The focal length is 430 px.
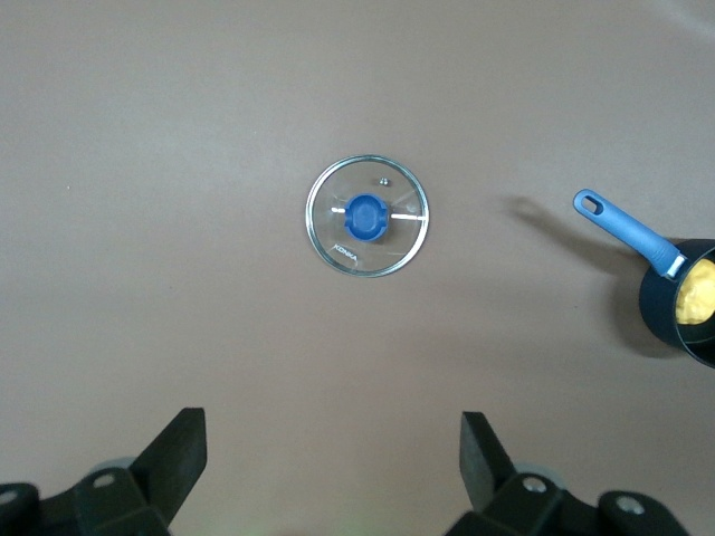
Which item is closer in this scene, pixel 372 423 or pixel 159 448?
pixel 159 448

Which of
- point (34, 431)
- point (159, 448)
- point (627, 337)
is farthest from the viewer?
point (34, 431)

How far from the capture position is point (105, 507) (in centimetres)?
9.4

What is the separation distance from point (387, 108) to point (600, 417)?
1.808 feet

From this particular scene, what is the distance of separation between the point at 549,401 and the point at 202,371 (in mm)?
525

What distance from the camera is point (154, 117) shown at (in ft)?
2.00

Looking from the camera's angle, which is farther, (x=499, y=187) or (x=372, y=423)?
(x=372, y=423)

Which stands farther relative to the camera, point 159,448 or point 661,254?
point 661,254

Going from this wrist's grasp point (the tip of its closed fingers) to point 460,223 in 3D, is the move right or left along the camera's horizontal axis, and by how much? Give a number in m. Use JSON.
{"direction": "right", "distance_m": 0.152}

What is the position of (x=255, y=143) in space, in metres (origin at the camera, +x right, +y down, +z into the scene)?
(-0.150, -0.183, 0.611)

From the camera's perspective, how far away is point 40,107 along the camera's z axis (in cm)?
61.5

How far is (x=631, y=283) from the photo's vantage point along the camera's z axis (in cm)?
61.7

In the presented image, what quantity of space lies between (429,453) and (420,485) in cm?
5.4

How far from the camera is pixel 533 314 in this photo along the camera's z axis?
62.9 centimetres

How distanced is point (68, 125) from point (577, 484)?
0.92 metres

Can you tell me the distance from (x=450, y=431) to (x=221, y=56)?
63.7 cm

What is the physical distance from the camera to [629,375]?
63.5 cm

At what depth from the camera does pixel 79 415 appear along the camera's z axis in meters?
0.68

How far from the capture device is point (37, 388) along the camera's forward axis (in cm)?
67.1

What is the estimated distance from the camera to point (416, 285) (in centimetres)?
63.0

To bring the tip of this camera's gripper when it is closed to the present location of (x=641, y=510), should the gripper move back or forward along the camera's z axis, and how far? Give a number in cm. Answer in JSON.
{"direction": "back", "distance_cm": 7.1}

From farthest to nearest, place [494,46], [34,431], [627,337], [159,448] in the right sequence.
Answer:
[34,431]
[627,337]
[494,46]
[159,448]

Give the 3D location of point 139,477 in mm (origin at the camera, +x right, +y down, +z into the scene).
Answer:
(-58, 54, 113)

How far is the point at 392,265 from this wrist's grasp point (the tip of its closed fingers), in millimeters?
471

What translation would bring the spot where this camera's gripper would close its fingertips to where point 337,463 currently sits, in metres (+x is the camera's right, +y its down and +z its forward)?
(-0.025, 0.234, 0.505)

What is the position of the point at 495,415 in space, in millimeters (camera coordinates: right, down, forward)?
(203, 216, 650)

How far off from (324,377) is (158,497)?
54.3 cm
